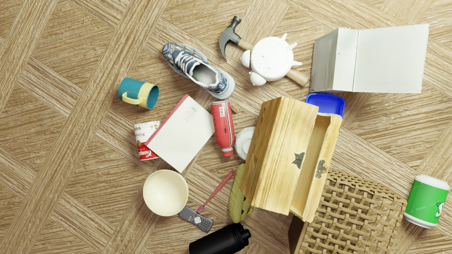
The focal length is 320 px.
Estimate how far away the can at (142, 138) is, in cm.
106.2
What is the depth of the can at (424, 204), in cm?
94.3
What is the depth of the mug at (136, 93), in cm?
104.7
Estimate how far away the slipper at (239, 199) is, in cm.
103.4
